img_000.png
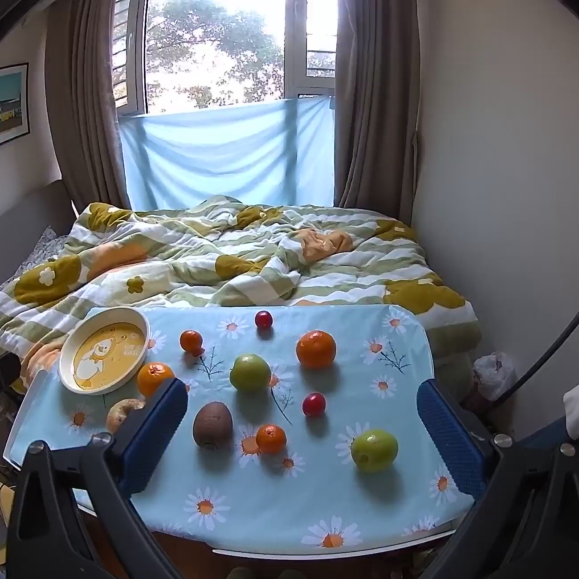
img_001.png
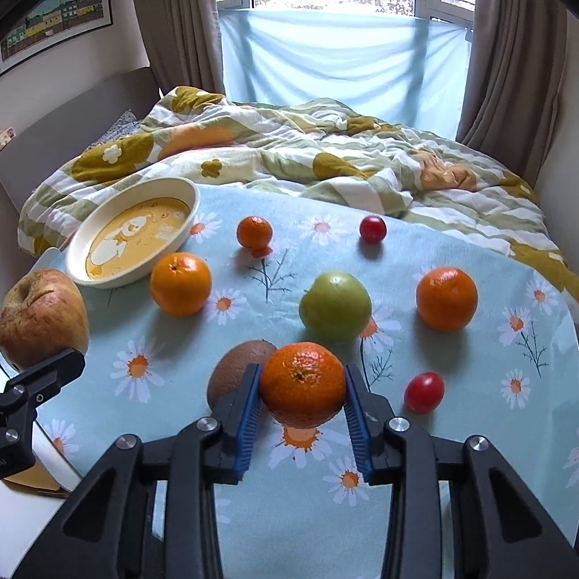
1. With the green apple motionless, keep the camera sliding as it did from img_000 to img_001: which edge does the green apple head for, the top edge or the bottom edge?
the top edge
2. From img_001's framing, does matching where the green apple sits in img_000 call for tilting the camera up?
yes
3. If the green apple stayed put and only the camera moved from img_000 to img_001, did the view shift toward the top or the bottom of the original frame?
the bottom
